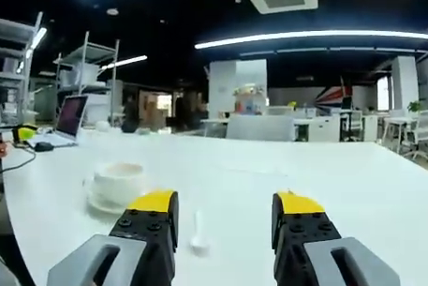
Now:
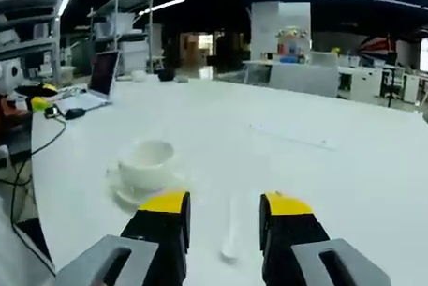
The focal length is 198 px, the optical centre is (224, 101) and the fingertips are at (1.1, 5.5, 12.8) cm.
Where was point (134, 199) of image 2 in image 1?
[108, 208]
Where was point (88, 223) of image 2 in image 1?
[61, 231]
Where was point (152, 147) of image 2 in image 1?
[123, 166]
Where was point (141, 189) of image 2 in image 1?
[114, 201]
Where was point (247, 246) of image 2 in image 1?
[219, 240]
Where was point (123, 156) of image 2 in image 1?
[98, 169]
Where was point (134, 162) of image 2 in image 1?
[109, 174]
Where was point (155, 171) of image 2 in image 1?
[129, 182]
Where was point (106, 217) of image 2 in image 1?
[79, 225]
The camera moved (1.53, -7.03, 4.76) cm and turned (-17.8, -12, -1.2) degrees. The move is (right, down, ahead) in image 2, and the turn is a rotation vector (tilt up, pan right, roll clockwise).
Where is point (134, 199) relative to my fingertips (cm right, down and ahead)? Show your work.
In image 1: (108, 208)
Lens distortion: too large to triangulate
Depth ≈ 25.4 cm
Right of the camera ≈ -13.8 cm
Down from the camera ≈ 15.0 cm
Offset = (right, down, depth) − fingertips = (-13.8, 15.0, 25.4) − (1.1, 5.5, 12.8) = (-14.9, 9.5, 12.6) cm
Between the fingers? no
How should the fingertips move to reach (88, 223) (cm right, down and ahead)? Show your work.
In image 1: (61, 231)
Lens distortion: significant, but it mostly cancels in the depth
Corrected for the turn = (61, 231) rotated by (17.8, 12, 1.2) degrees = (134, 144)
Disparity in y = 144 − 223 = -79 px
Pixels from centre = 144 − 101 = 43 px
Depth = (focal length × move down − pixels from centre × move ahead) / disparity = (198 × (-7.03) − 43 × 4.76) / (-79) = (-1391.94 − 204.68) / (-79) = -1596.62 / (-79) = 20.2 cm
Right of the camera ≈ -20.5 cm
Down from the camera ≈ 18.5 cm
Offset = (right, down, depth) − fingertips = (-20.5, 18.5, 20.2) − (1.1, 5.5, 12.8) = (-21.6, 13.0, 7.4) cm
Between the fingers? no
